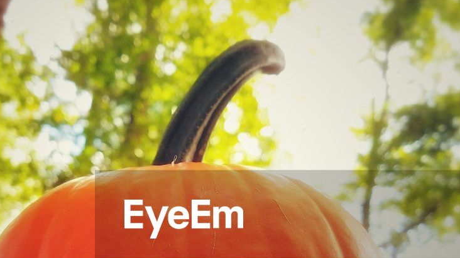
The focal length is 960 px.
Q: So how far away from us is the pumpkin stem at <213, 98> in this picture in mm? No need to be exact.
A: Approx. 373 mm
